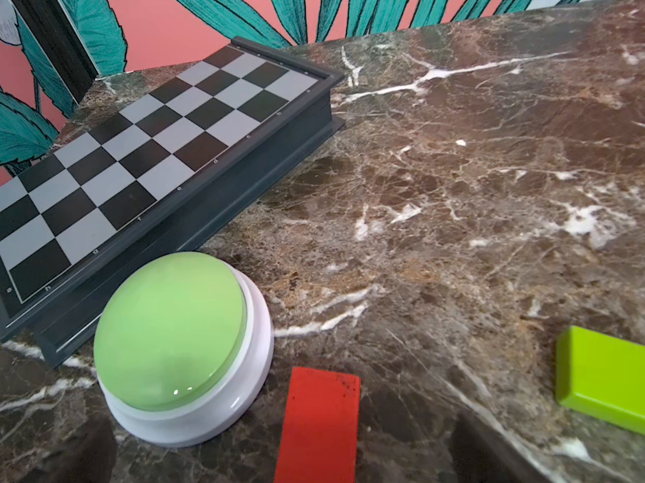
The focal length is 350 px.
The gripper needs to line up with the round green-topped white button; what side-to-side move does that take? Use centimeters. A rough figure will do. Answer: 5 centimetres to the left.
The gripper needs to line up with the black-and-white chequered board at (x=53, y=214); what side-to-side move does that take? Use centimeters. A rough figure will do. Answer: 14 centimetres to the left.
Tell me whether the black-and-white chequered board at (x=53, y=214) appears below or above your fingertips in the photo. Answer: Above.
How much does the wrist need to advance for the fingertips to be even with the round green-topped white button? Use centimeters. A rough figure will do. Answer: Approx. 6 centimetres.
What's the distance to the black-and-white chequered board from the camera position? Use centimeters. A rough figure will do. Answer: Approx. 21 centimetres.
